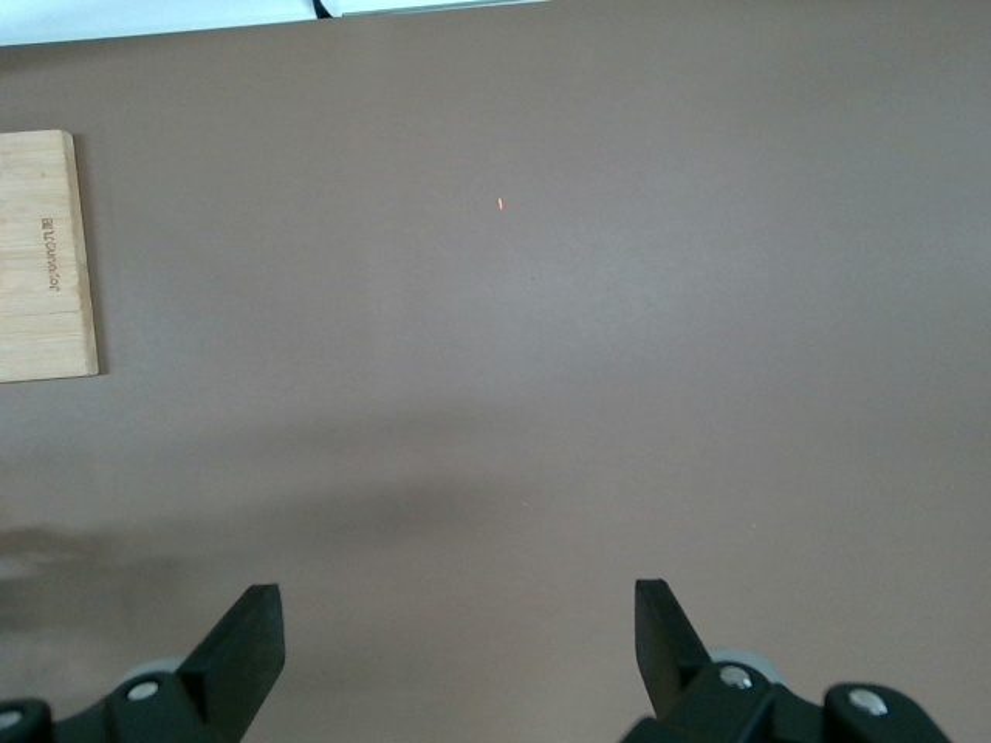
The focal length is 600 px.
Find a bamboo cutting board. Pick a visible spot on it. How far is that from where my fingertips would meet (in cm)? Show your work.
Where the fingertips would meet: at (459, 592), depth ~ 16.4 cm
Bamboo cutting board: at (47, 313), depth ~ 57.7 cm
Forward = object depth - fingertip depth = 57.7 - 16.4 = 41.3 cm
Right of the fingertips ~ -42.9 cm
Down from the fingertips ~ -11.9 cm
Straight-line distance = sqrt(forward**2 + right**2 + down**2) = sqrt(41.3**2 + (-42.9)**2 + (-11.9)**2) = 60.7 cm
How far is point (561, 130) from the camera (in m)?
0.58
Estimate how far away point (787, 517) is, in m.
0.60
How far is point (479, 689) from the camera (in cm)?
61.2
